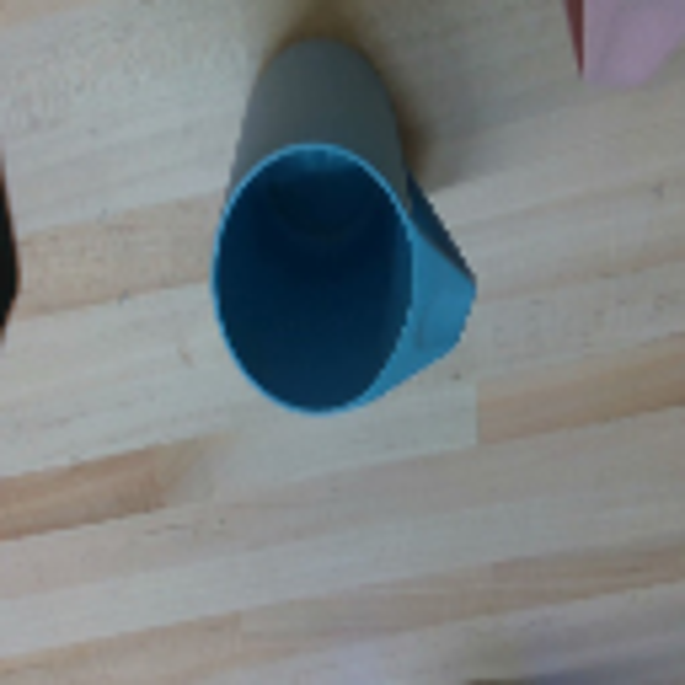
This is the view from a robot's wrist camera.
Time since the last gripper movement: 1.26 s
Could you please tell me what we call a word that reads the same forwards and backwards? A palindrome
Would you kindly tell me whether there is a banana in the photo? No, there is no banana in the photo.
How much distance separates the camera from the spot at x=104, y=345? Roughly 35.5 cm.
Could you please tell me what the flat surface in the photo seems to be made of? Light-coloured wood
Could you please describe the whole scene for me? A cup-shaped object with a blue interior and an angular blue piece on its side sits on a light wooden surface, seen from above. Part of a pinkish object shows in the top right corner, and a dark object is just visible at the left edge. The picture is somewhat blurry.
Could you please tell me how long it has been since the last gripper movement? It has been 1.26 seconds since the last gripper movement.
